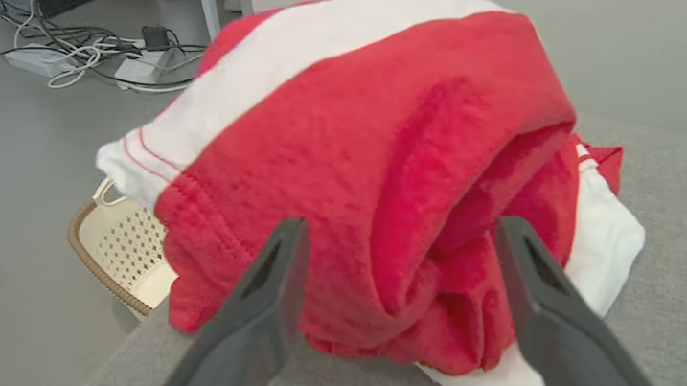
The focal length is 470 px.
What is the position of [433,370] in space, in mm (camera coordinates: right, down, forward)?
(36, 71, 184)

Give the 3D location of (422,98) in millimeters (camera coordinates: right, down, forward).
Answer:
(21, -25, 123)

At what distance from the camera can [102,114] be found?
3.987ft

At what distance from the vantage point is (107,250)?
0.621 m

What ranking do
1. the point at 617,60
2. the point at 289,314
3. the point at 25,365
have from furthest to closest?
the point at 25,365, the point at 617,60, the point at 289,314

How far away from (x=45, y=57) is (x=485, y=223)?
1598 millimetres

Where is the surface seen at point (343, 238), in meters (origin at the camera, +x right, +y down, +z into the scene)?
(0.000, 0.011, 0.116)

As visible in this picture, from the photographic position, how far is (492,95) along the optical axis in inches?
4.94

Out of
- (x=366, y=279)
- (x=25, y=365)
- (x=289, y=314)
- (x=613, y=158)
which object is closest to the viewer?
(x=289, y=314)

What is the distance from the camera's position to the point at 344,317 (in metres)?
0.126

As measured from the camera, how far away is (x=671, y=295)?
0.204 metres

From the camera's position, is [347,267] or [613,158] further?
[613,158]

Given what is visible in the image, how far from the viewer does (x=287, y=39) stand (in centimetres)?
15.6

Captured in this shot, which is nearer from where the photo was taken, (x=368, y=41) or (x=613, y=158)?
(x=368, y=41)

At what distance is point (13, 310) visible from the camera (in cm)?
76.1

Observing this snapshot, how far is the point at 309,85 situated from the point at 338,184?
0.035 metres

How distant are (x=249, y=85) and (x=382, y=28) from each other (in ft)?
0.151

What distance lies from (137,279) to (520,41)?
570 millimetres

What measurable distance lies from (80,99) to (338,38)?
1325 mm

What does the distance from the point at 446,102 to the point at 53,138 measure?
123.2 cm

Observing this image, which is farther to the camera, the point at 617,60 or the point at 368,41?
the point at 617,60

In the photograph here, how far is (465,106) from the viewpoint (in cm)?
12.4

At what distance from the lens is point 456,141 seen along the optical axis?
0.121 m
